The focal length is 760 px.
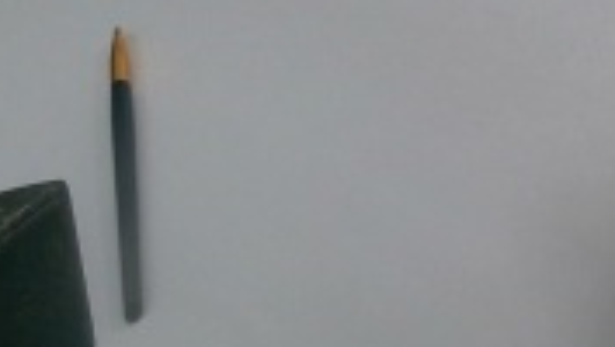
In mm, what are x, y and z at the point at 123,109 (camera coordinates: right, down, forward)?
(-66, -23, 293)

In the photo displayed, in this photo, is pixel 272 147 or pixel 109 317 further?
pixel 272 147

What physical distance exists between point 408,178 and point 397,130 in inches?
0.98

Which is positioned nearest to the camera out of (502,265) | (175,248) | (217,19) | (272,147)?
(502,265)

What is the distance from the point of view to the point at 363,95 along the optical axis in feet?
0.94

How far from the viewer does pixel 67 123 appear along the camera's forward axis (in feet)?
0.99

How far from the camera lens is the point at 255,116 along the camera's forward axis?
287mm

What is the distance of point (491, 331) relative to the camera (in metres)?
0.20

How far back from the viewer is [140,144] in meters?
0.29

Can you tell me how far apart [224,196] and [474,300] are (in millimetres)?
93

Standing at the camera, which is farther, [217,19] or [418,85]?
[217,19]

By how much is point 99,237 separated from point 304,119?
81 mm

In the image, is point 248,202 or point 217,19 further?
point 217,19

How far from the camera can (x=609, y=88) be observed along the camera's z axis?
0.873ft

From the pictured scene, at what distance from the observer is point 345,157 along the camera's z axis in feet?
0.86

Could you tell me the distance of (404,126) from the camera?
269 millimetres

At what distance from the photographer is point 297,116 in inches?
11.14

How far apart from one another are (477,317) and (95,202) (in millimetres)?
136

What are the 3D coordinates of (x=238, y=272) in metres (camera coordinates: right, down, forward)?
(-0.020, 0.031, 0.236)

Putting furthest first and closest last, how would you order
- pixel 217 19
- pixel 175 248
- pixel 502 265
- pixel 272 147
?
pixel 217 19
pixel 272 147
pixel 175 248
pixel 502 265

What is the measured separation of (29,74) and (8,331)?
269 millimetres

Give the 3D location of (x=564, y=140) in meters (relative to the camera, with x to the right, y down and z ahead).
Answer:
(0.088, -0.012, 0.251)

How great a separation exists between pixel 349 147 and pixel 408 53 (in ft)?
0.18
